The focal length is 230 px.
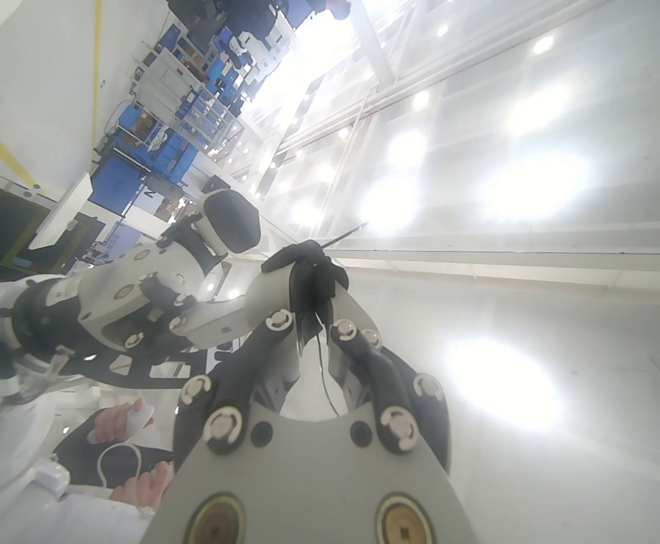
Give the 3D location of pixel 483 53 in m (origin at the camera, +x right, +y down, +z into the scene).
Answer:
(5.777, -7.542, 7.992)

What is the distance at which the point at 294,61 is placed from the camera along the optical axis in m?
10.234

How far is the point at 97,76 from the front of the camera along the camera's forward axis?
279.1cm

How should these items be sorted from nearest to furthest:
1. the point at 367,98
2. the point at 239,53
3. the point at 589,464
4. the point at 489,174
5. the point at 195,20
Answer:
the point at 195,20, the point at 239,53, the point at 589,464, the point at 489,174, the point at 367,98

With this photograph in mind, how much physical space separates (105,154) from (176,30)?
2729mm

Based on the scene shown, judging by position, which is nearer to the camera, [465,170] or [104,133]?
[104,133]

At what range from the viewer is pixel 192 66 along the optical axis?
4.988 metres

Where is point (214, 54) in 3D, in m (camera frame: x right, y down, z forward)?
(-2.307, -4.829, 5.131)

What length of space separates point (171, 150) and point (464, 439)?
382.92 inches

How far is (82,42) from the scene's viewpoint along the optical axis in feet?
7.097

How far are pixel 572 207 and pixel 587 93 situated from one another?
3518 mm

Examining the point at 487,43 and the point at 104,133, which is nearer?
the point at 104,133

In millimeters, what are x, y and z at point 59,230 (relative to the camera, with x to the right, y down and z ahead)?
(-1961, -303, 1745)

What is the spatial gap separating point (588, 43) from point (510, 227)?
605.9 cm

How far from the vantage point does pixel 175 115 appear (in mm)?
4506

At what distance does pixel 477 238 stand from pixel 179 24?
8115mm

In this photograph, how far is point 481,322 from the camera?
19.674ft

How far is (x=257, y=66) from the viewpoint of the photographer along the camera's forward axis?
3821 millimetres

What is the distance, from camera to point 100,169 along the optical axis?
15.720 ft

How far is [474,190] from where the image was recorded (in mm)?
6787

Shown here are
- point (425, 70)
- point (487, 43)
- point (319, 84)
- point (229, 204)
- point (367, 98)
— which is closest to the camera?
point (229, 204)

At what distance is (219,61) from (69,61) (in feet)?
13.738

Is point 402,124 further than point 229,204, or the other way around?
point 402,124
